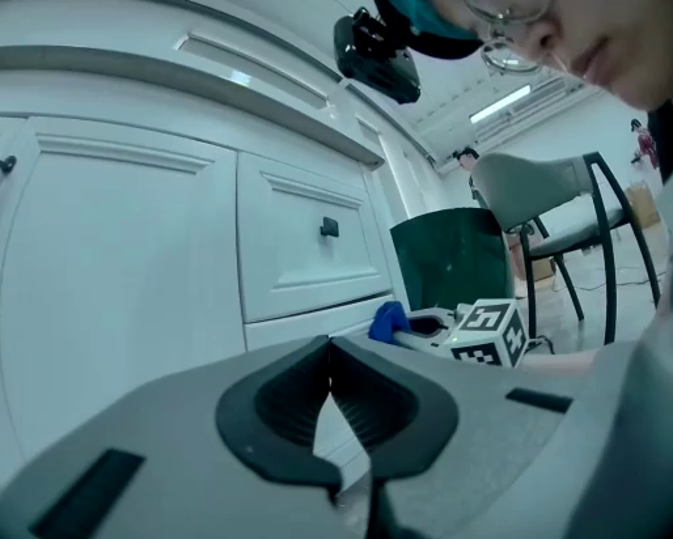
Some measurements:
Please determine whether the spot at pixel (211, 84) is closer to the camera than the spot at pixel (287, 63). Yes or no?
yes
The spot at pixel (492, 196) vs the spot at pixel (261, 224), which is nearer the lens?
the spot at pixel (261, 224)
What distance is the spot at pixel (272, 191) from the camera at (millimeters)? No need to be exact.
255 mm
